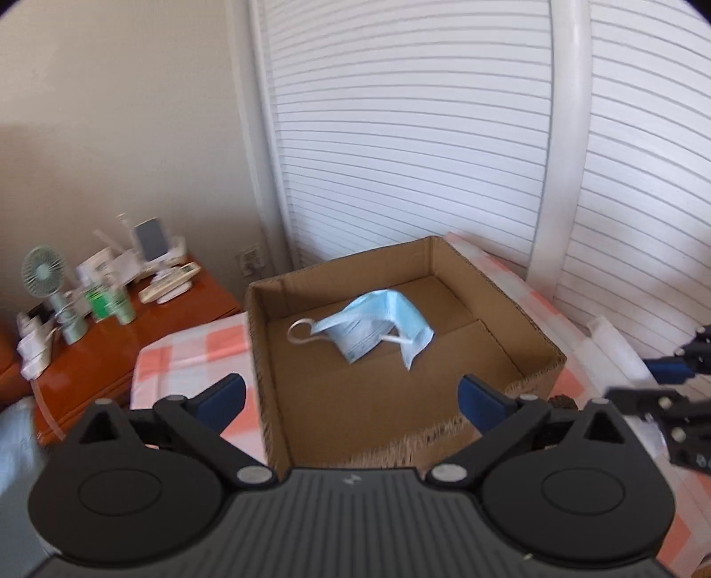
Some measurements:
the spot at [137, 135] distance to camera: 62.2 cm
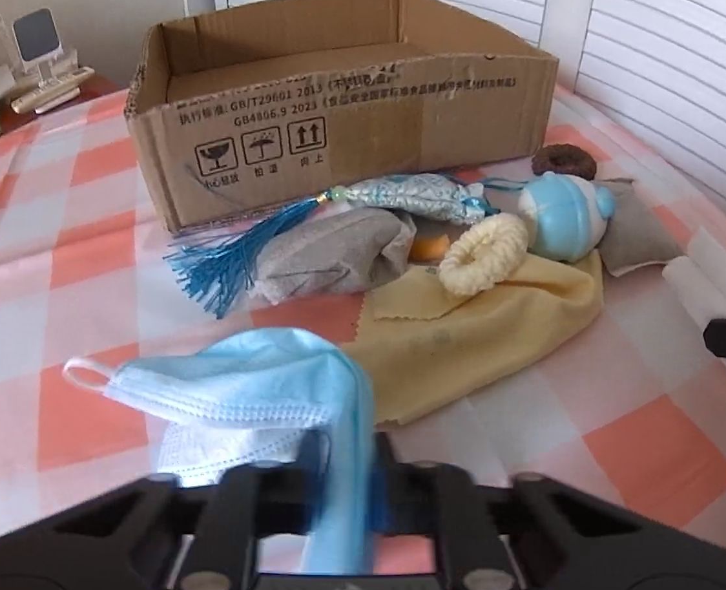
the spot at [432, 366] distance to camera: 18.9 cm
